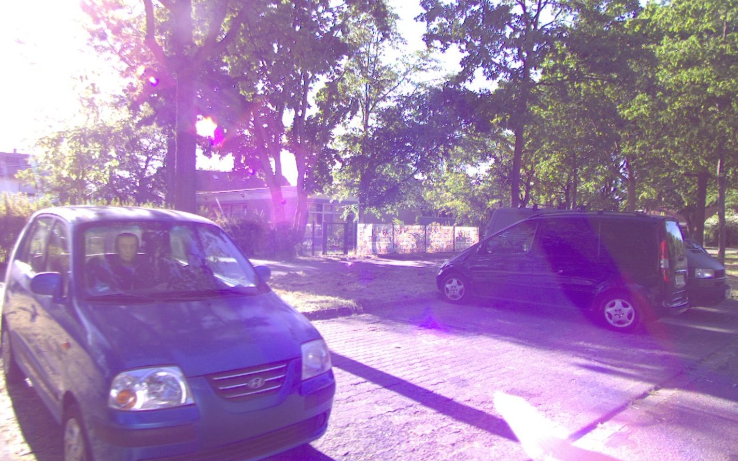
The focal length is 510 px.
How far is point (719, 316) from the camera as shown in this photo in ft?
33.0

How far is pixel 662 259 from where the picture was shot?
26.2 ft

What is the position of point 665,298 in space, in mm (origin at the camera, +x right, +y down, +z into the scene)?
(4321, 957, 8055)

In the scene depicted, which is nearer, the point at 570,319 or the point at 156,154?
the point at 570,319

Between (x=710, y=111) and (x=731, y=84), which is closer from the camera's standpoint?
(x=731, y=84)

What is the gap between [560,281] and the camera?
29.3ft

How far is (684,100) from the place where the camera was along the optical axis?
62.0 feet

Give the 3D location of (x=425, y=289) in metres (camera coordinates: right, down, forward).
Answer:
(1.09, 1.11, 10.33)

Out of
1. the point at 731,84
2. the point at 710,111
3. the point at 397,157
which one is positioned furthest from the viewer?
the point at 397,157

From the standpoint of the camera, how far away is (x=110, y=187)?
110 feet

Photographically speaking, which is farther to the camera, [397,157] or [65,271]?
[397,157]

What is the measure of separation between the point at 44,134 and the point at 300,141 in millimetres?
10623

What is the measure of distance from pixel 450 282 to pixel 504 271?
44.7 inches

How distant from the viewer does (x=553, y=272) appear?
903cm

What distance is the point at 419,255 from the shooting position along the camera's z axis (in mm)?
23507

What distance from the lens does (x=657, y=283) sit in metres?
8.08

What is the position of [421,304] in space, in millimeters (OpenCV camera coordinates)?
(950, 1314, 9611)

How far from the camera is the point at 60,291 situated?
2.99 metres

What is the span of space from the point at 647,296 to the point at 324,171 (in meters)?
17.1

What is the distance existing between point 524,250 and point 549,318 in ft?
3.88

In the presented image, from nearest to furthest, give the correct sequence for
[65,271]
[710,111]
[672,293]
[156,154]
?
[65,271] < [672,293] < [710,111] < [156,154]

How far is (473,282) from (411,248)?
1650 cm

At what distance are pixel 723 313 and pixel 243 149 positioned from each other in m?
18.5
